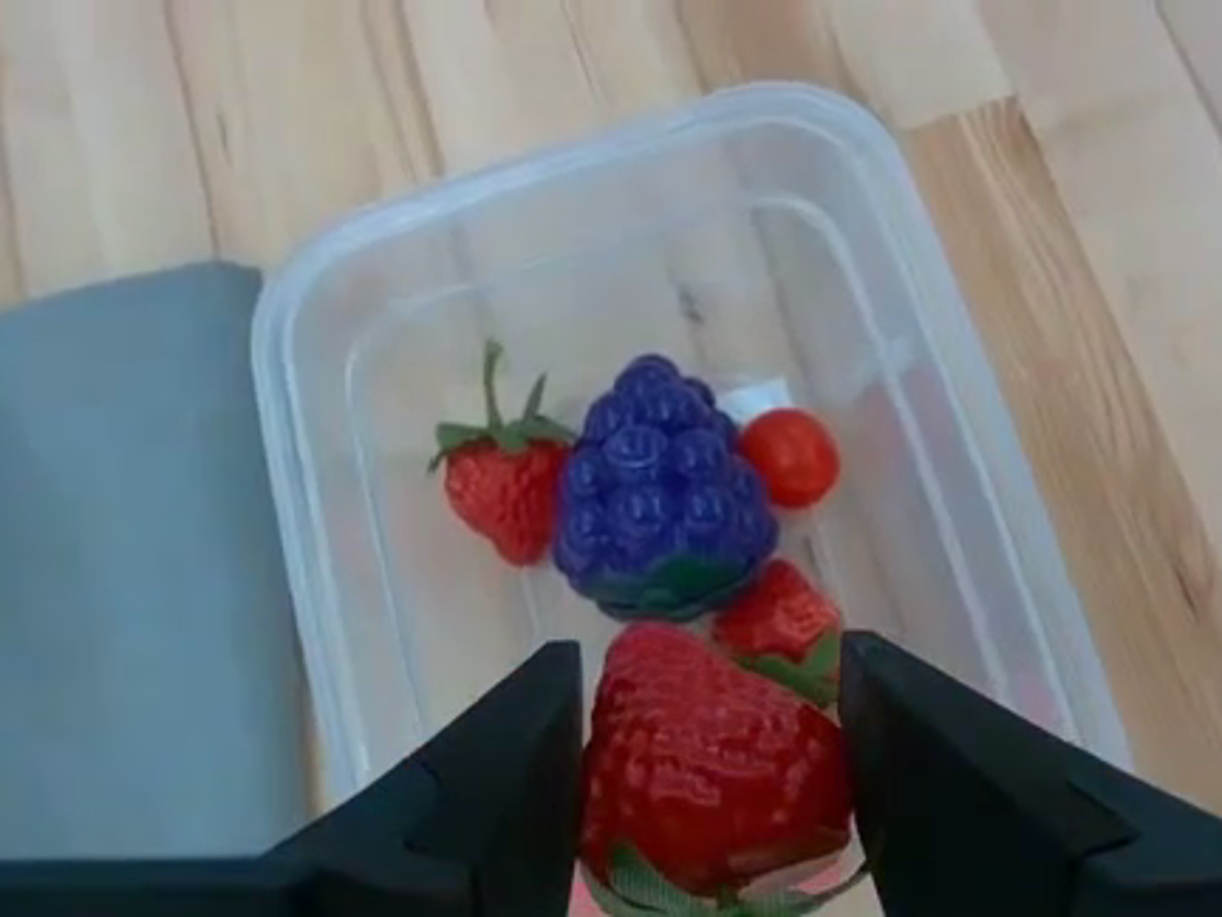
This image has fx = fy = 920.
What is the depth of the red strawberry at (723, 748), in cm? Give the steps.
Real size: about 2.4 cm
Endpoints: (700, 892), (737, 665)
Size in pixels = sqrt((737 - 700)^2 + (892 - 665)^2) = 230 px
Distance from the camera = focal length * real size / size in pixels = 920 * 2.4 / 230 = 9.6 cm
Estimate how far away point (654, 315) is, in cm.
24.9
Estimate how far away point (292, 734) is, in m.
0.235
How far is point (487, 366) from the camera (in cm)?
25.0
